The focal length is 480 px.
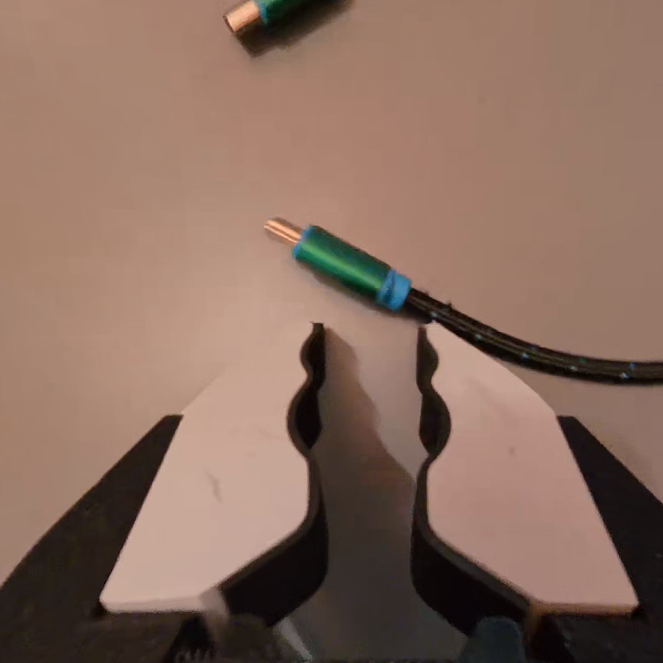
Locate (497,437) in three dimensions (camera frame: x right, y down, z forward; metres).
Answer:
(0.030, 0.020, 0.084)

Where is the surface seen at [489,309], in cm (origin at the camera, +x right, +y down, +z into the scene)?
(4.8, -0.6, 14.5)

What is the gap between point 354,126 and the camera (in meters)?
0.159

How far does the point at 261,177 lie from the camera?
16.0 centimetres

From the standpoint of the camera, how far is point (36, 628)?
0.196 feet

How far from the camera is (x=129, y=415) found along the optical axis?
153 millimetres

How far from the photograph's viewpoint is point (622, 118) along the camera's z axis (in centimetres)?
14.8

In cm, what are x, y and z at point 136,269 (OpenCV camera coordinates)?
(-6.0, -1.8, 16.0)

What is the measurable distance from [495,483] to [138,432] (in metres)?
0.115

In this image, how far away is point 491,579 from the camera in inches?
2.39

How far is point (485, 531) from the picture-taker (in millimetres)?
67

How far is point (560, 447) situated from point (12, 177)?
0.181m

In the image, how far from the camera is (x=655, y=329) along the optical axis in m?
0.137

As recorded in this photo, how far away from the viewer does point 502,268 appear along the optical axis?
0.479ft
